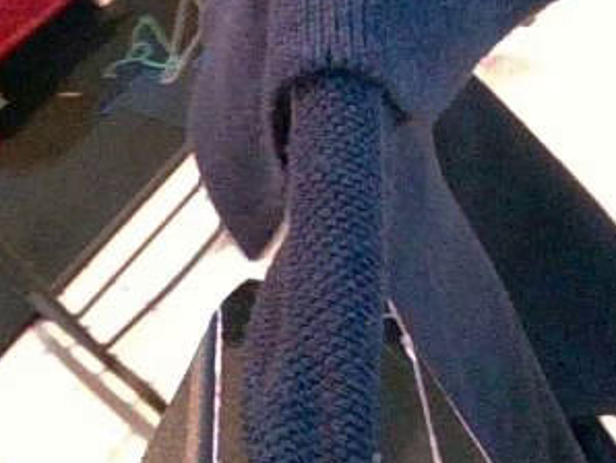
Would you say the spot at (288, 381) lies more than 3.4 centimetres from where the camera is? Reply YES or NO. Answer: YES.
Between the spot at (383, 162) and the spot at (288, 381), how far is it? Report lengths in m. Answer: Best guess: 0.022 metres.
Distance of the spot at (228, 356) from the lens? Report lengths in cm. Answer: About 8.0 centimetres.
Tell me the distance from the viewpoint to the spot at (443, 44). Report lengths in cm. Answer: 9.5 centimetres or so.
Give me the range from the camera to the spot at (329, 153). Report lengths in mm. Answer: Around 79 millimetres.
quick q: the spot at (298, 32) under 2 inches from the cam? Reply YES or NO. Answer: NO.
